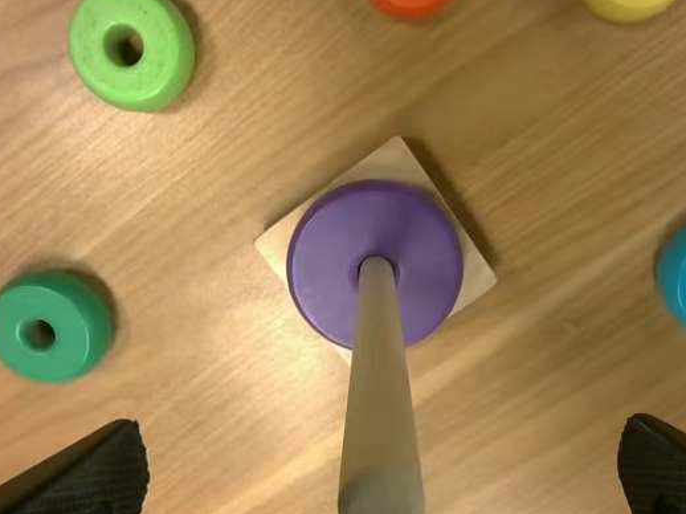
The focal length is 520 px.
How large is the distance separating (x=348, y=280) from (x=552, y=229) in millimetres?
109

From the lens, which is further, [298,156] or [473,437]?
[473,437]

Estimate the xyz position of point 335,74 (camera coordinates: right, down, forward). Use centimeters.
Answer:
(-0.3, -8.5, 24.2)

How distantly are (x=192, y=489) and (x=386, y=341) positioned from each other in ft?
0.730

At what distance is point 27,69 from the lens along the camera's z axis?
0.251 m

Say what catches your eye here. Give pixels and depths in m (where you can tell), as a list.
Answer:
- peg (382, 410): 0.099 m
- purple ring (323, 265)

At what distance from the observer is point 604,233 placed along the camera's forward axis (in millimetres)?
251

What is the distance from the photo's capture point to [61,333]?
26.0 cm

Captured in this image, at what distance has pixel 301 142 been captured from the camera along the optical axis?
0.251m

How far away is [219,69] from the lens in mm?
245

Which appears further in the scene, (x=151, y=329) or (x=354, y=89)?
(x=151, y=329)

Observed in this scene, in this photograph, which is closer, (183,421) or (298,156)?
(298,156)

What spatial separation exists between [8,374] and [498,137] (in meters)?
0.287

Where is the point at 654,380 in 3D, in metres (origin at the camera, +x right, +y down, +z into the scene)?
(0.168, 0.067, 0.267)

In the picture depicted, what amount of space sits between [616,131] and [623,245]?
2.23 inches

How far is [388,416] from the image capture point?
0.097m

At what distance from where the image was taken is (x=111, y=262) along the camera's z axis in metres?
0.271

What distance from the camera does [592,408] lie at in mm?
273
